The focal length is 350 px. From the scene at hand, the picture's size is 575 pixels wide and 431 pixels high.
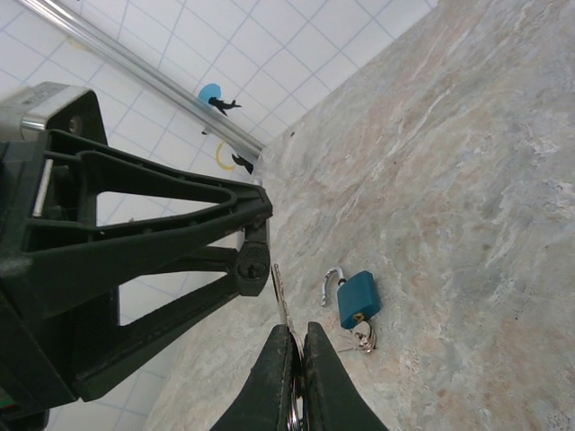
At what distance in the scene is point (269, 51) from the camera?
0.65 m

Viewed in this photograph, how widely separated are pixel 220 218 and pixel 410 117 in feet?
1.05

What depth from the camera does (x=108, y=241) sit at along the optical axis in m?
0.09

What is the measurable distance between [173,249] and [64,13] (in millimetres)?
804

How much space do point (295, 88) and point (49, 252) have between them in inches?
26.64

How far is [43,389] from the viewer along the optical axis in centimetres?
10.5

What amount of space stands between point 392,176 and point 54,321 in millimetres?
307

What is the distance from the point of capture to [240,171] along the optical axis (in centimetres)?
85.0

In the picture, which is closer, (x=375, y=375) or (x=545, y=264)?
(x=545, y=264)

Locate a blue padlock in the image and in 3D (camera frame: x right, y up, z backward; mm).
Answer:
(358, 299), at (53, -66, -276)

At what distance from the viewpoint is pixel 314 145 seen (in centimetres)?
56.7

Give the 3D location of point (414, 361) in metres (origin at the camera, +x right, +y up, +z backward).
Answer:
(0.080, -0.094, -0.225)

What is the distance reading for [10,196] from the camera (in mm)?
92

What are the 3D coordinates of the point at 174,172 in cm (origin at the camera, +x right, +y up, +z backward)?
(-4.3, 1.6, -13.0)

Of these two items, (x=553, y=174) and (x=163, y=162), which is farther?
(x=163, y=162)

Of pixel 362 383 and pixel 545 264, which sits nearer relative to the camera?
pixel 545 264

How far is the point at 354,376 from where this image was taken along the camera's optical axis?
0.850 feet

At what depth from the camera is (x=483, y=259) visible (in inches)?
8.73

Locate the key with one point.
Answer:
[280,291]
